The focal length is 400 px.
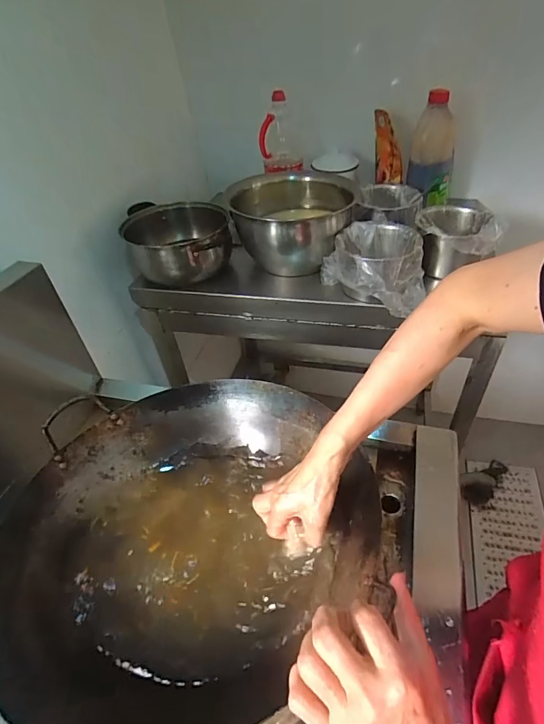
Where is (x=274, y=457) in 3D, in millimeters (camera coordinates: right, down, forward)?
(7, 144, 592)

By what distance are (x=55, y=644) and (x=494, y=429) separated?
1533 millimetres

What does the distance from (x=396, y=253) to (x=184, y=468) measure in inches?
22.98

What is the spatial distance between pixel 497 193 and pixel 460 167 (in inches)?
8.80

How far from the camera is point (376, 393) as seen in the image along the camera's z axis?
42.1 centimetres

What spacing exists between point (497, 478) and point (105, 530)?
132.9cm

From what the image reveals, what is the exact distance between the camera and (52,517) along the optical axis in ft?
1.71

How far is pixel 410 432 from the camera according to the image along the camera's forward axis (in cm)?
67.5

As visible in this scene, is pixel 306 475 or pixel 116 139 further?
pixel 116 139

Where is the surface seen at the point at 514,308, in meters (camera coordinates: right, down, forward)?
(0.203, -0.044, 0.318)

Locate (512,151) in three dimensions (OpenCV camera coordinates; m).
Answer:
(0.740, -0.642, 1.189)

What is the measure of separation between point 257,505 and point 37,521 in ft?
0.89

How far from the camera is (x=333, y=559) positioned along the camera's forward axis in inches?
17.27

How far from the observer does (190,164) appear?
1247mm

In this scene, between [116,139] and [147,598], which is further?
[116,139]

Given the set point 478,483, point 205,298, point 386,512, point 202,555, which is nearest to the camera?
point 202,555

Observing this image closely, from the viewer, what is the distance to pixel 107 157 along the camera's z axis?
114.0cm

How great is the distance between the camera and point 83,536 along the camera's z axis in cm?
52.3

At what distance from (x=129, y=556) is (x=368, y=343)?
1.893ft

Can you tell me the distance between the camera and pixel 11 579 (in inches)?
17.49

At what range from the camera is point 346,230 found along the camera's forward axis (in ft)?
2.62

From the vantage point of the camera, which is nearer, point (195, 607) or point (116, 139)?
point (195, 607)

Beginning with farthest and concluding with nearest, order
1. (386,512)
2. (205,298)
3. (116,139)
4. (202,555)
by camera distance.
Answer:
(116,139)
(205,298)
(386,512)
(202,555)
